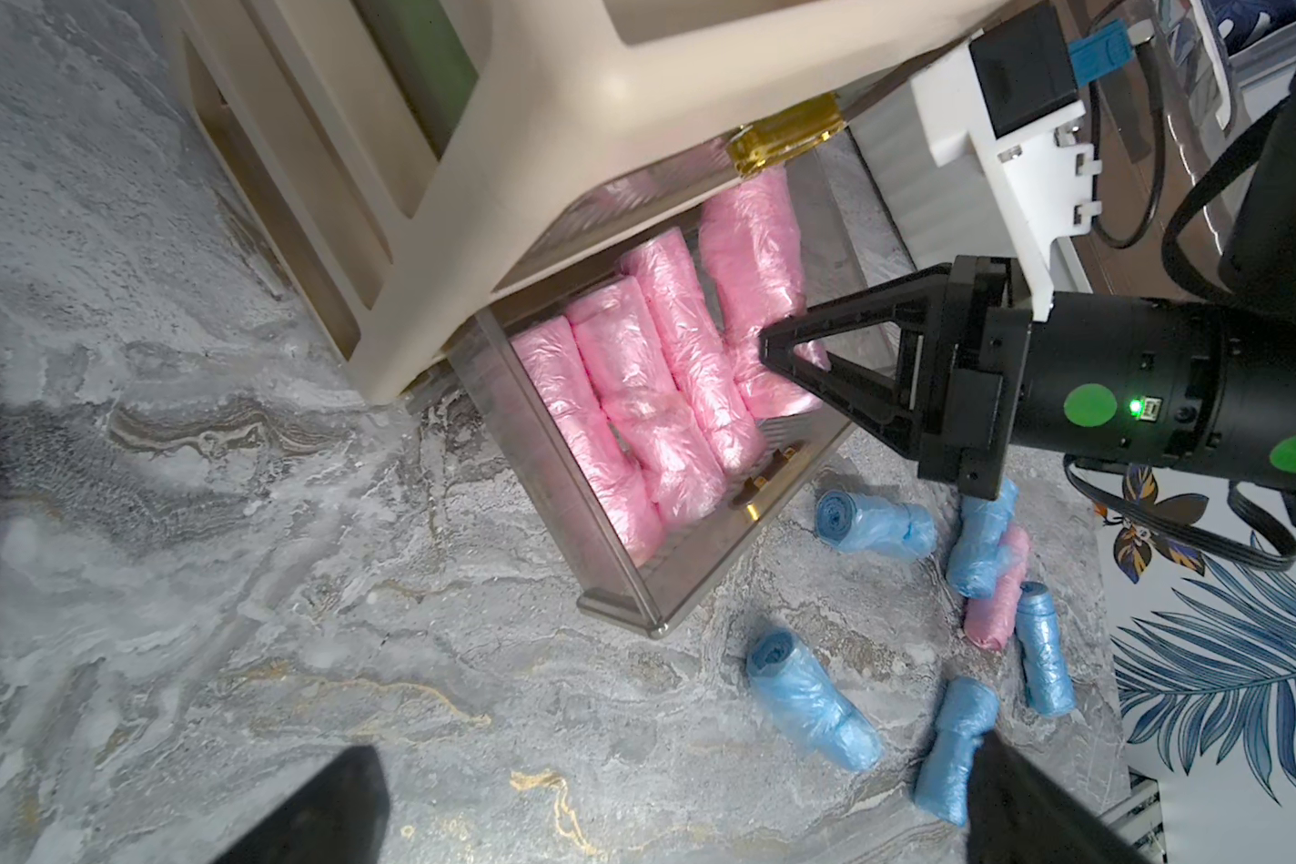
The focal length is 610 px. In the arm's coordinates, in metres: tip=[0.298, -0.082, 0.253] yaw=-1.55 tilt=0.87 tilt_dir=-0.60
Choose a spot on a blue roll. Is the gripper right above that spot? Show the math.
Blue roll: pixel (814, 712)
Going straight down, the gripper lands at: (393, 642)
Gap right in the picture ≈ 0.243 m
Gap up in the picture ≈ -0.052 m
Picture right, in the arm's axes = (cos(yaw), sin(yaw)) = (cos(-1.55), sin(-1.55)) = (0.021, -1.000)
Picture up, in the arm's axes = (-sin(yaw), cos(yaw)) = (1.000, 0.021)
Move = gap right * picture right + gap up * picture up = 0.243 * (0.021, -1.000) + (-0.052) * (1.000, 0.021) = (-0.047, -0.244) m
Target = tip + move = (0.298, -0.082) + (-0.047, -0.244) = (0.251, -0.326) m
Length of the move = sqrt((-0.047)^2 + (-0.244)^2) = 0.248 m
Lined up (within 0.02 m)? 0.248 >= 0.02, so no
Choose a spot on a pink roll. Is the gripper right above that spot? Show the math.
Pink roll: pixel (546, 348)
Going straight down, the gripper lands at: (393, 642)
Gap right in the picture ≈ 0.027 m
Gap up in the picture ≈ 0.110 m
Picture right, in the arm's axes = (cos(yaw), sin(yaw)) = (cos(-1.55), sin(-1.55)) = (0.021, -1.000)
Picture up, in the arm's axes = (-sin(yaw), cos(yaw)) = (1.000, 0.021)
Move = gap right * picture right + gap up * picture up = 0.027 * (0.021, -1.000) + 0.110 * (1.000, 0.021) = (0.111, -0.025) m
Target = tip + move = (0.298, -0.082) + (0.111, -0.025) = (0.409, -0.107) m
Length of the move = sqrt(0.111^2 + (-0.025)^2) = 0.114 m
Lined up (within 0.02 m)? 0.114 >= 0.02, so no
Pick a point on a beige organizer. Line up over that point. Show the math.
Beige organizer: pixel (346, 60)
Going straight down, the gripper lands at: (393, 642)
Gap right in the picture ≈ -0.053 m
Gap up in the picture ≈ 0.147 m
Picture right, in the arm's axes = (cos(yaw), sin(yaw)) = (cos(-1.55), sin(-1.55)) = (0.021, -1.000)
Picture up, in the arm's axes = (-sin(yaw), cos(yaw)) = (1.000, 0.021)
Move = gap right * picture right + gap up * picture up = -0.053 * (0.021, -1.000) + 0.147 * (1.000, 0.021) = (0.146, 0.056) m
Target = tip + move = (0.298, -0.082) + (0.146, 0.056) = (0.444, -0.026) m
Length of the move = sqrt(0.146^2 + 0.056^2) = 0.156 m
Lined up before the move (within 0.02 m)? 0.156 >= 0.02, so no
